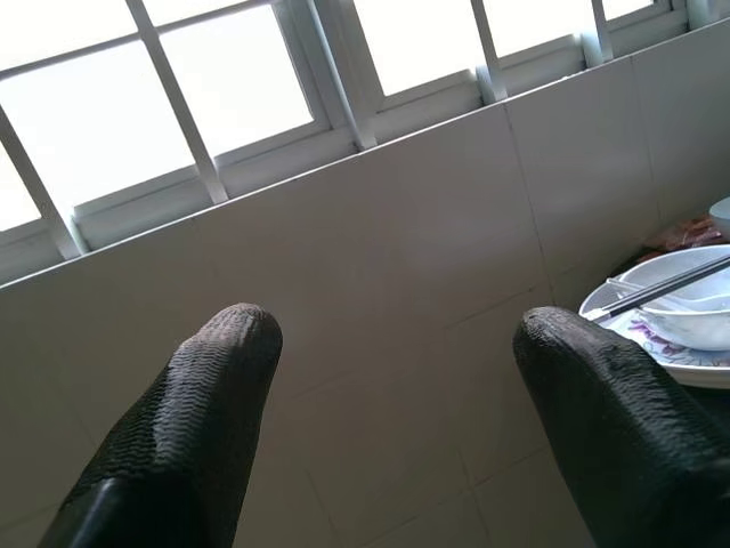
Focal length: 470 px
Depth comparison of point (x=635, y=70) and point (x=249, y=375): the farther is point (x=635, y=70).
